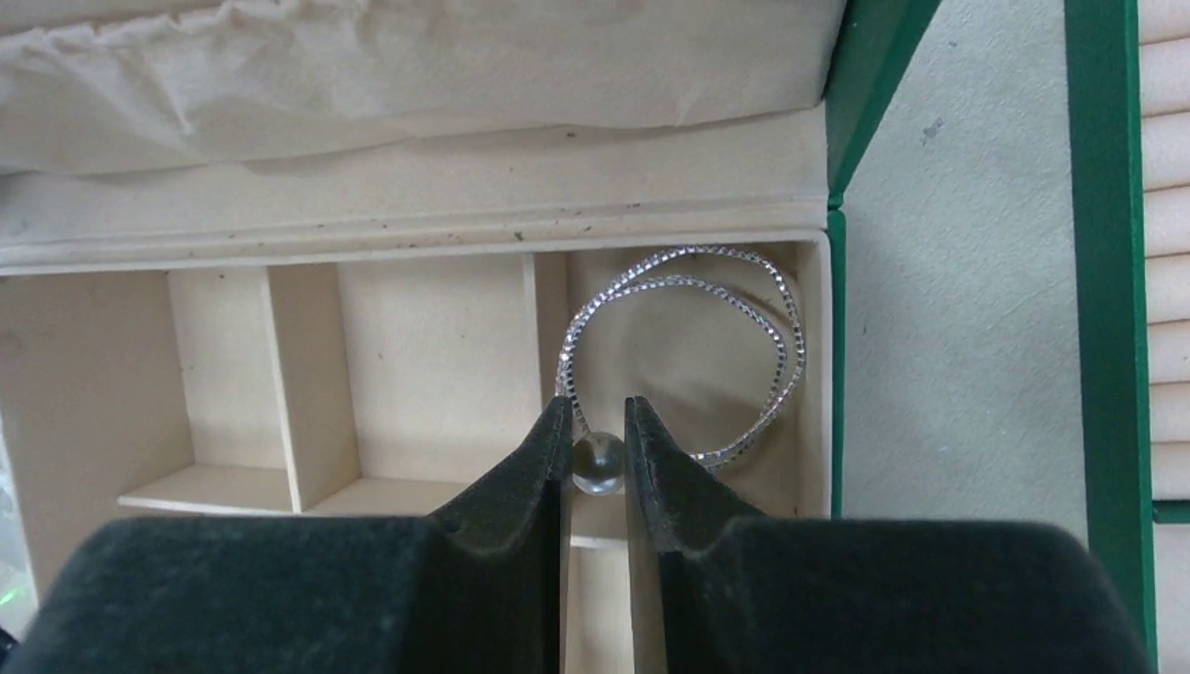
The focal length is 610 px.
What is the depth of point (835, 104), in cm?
10.7
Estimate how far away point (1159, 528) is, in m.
0.165
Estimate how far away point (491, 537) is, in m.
0.070
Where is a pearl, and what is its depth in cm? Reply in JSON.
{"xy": [601, 452], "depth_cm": 14.7}
